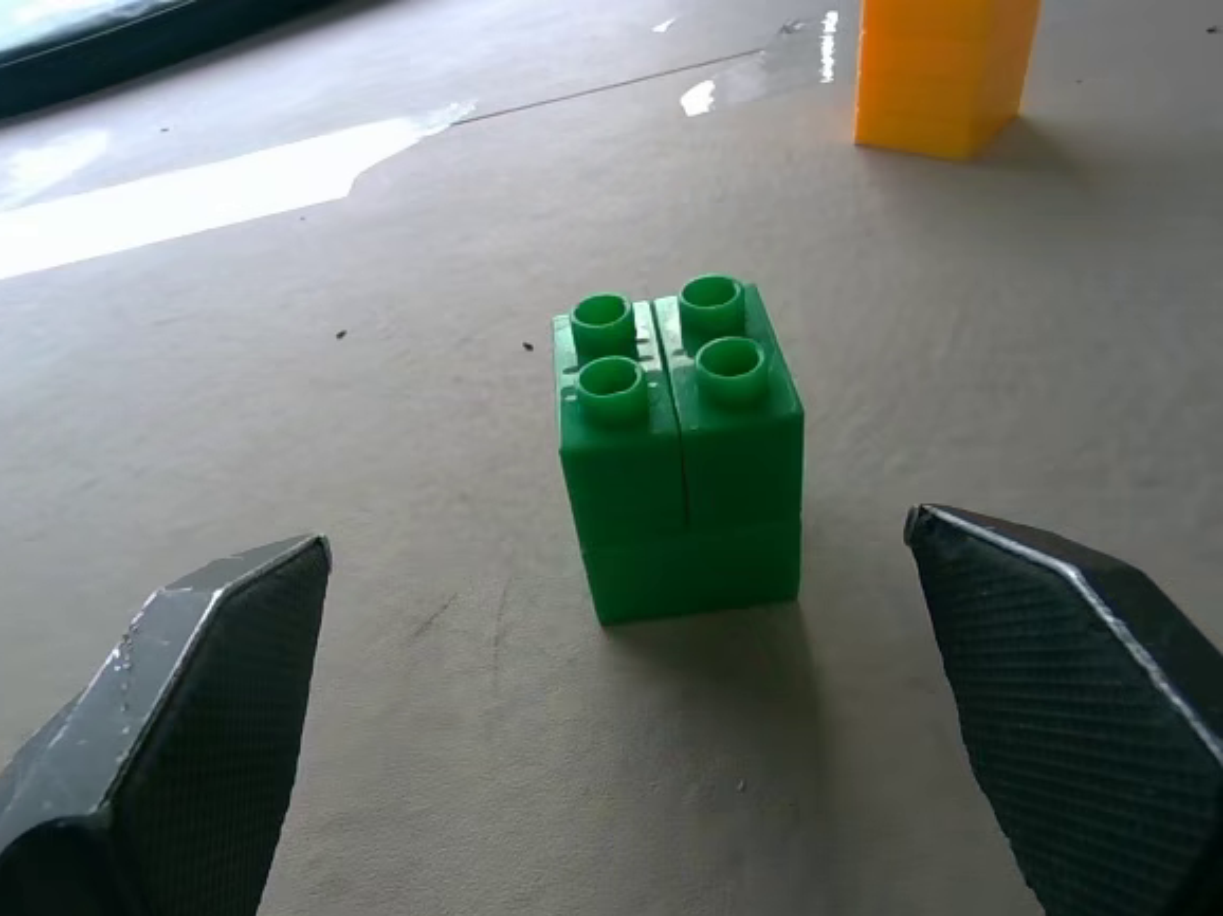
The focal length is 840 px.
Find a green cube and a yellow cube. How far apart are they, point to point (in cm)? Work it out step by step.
Green cube: pixel (680, 449), depth ≈ 11.3 cm
Yellow cube: pixel (942, 72), depth ≈ 20.7 cm
Offset in the image plane ≈ 13.1 cm
Depth offset = 20.7 − 11.3 = 9.4 cm
Straight-line distance = √(offset in the image plane² + depth offset²) = √(13.1² + 9.4²) = 16.1 cm
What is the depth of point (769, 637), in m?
0.129
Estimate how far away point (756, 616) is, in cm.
13.2
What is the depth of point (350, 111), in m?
0.354
